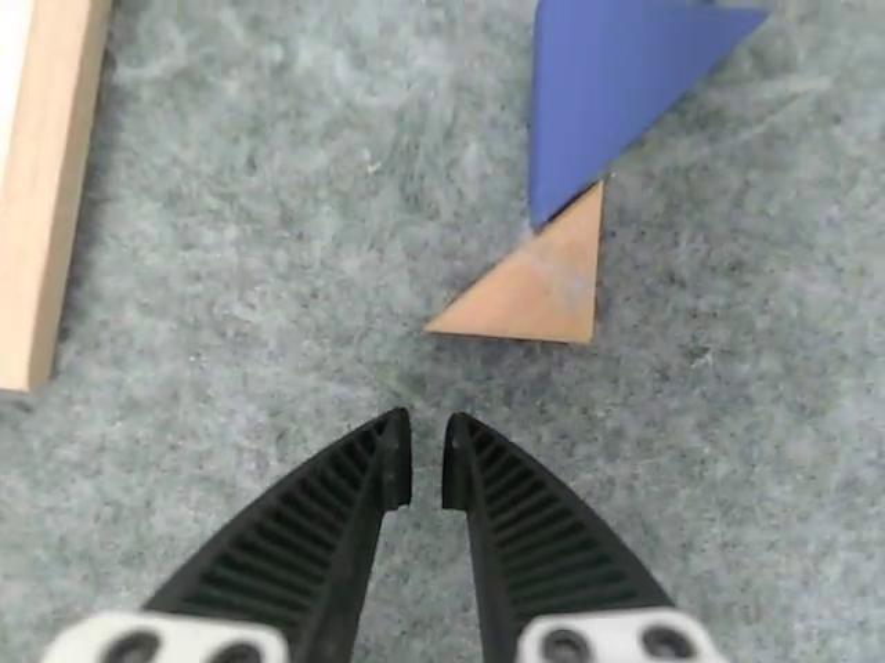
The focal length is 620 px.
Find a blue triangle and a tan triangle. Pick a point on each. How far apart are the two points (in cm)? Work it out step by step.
Blue triangle: pixel (622, 83), depth ≈ 12.9 cm
Tan triangle: pixel (539, 290), depth ≈ 13.0 cm
Gap across the image ≈ 4.6 cm
Depth gap = 13.0 − 12.9 = 0.1 cm
Total distance = √(gap across the image² + depth gap²) = √(4.6² + 0.1²) = 4.6 cm
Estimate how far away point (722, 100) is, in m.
0.141
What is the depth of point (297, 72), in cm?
13.1
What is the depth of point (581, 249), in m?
0.131
